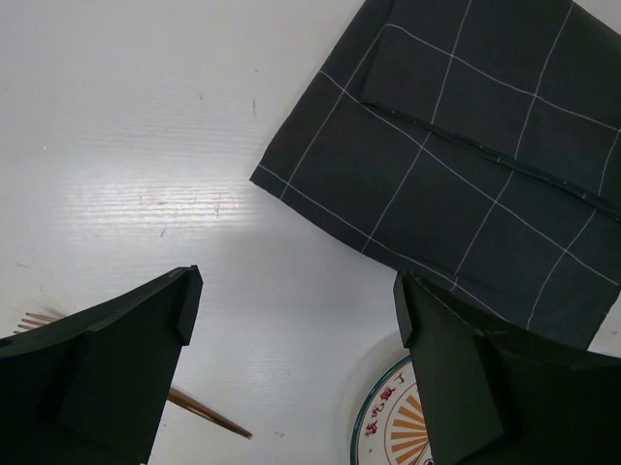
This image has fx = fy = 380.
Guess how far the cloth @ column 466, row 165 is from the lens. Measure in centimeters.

34.5 centimeters

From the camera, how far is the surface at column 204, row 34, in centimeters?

31.5 centimeters

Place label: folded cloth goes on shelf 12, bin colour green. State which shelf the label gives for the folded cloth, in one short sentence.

The label says the folded cloth goes on shelf 12.

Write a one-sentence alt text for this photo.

A dark cloth with thin white grid lines lies on a white surface near a patterned plate and a thin brown utensil, with two black gripper fingers in front.

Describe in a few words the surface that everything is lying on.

A scuffed white tabletop

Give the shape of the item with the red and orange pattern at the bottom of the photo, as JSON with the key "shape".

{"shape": "round"}

